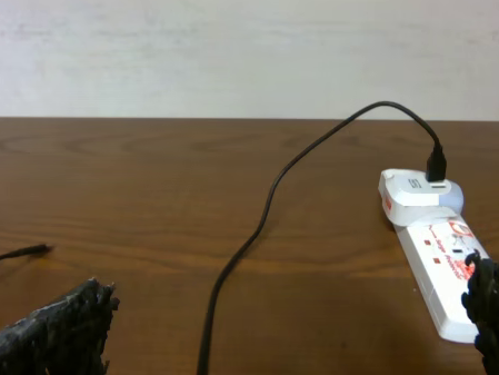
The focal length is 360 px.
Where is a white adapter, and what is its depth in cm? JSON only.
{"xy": [423, 204], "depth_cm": 32.4}
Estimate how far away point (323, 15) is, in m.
0.530
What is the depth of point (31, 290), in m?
0.304
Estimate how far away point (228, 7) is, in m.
0.527
